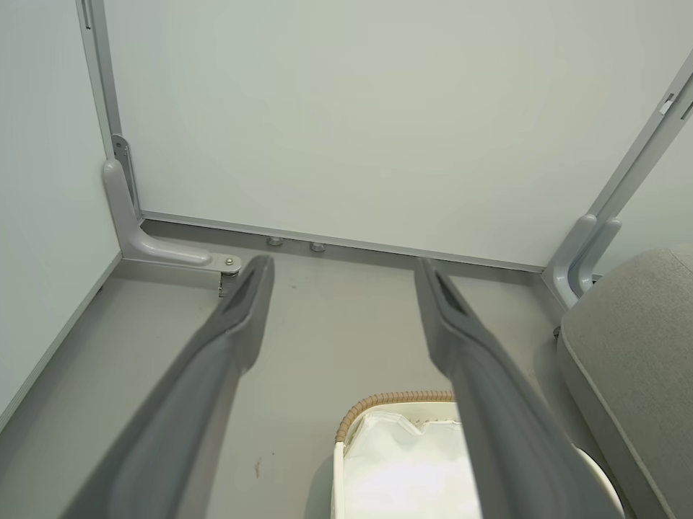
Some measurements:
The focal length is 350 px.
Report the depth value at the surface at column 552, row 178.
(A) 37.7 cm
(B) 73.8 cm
(B) 73.8 cm
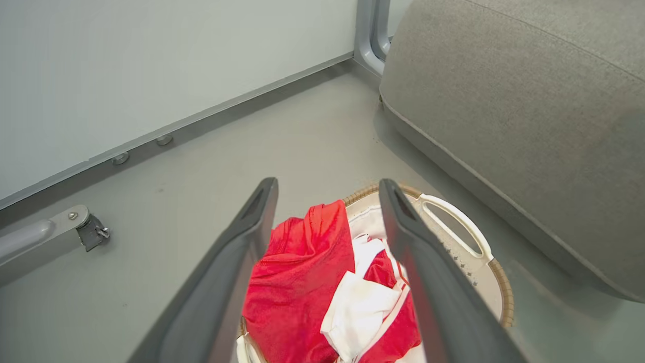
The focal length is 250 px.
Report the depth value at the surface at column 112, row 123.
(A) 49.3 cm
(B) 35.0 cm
(A) 49.3 cm
